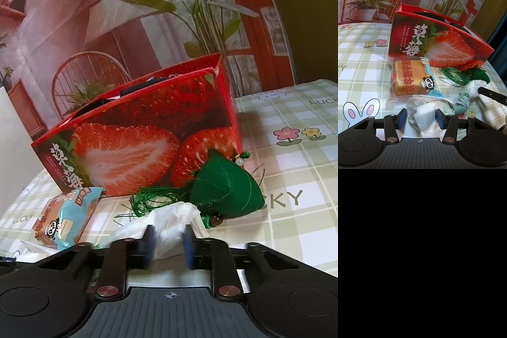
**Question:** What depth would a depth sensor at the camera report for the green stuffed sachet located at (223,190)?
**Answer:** 16.3 cm

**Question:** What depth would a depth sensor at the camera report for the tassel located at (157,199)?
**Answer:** 26.6 cm

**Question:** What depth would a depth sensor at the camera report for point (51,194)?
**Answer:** 43.0 cm

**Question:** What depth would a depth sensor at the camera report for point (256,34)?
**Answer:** 45.9 cm

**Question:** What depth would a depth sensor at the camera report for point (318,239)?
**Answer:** 13.2 cm

